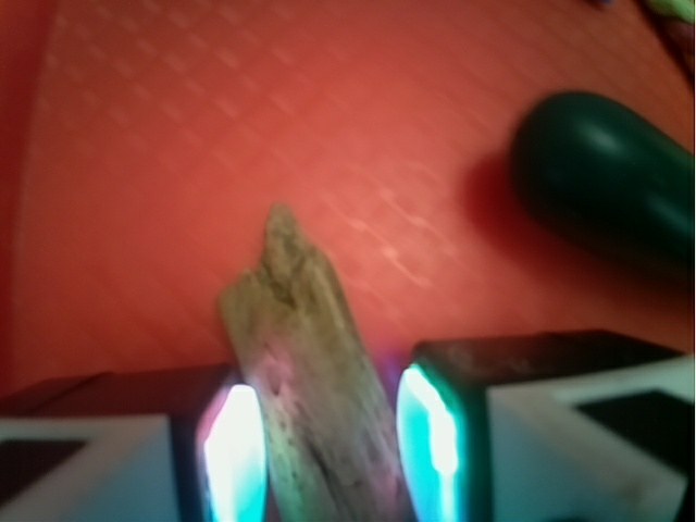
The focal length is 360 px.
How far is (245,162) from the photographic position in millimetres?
79

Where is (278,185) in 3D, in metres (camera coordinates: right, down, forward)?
(-0.011, -0.018, 0.079)

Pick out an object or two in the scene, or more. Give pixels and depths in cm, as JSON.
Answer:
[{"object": "wood chip", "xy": [295, 315], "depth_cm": 7.2}]

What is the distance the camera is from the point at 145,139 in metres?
0.079

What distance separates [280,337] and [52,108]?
7.6cm

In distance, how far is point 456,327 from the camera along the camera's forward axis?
7.8cm

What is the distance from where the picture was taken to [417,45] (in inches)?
3.30

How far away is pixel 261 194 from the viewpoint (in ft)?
0.259

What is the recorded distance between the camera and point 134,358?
0.245 ft

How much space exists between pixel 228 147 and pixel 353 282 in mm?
41

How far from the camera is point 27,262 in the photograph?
0.247 ft

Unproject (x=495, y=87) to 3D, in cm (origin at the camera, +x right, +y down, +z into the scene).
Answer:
(4.0, -4.3, 8.4)

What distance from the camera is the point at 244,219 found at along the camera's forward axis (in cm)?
7.8

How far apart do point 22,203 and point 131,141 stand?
1.14 inches

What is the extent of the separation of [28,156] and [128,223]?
3.1 centimetres
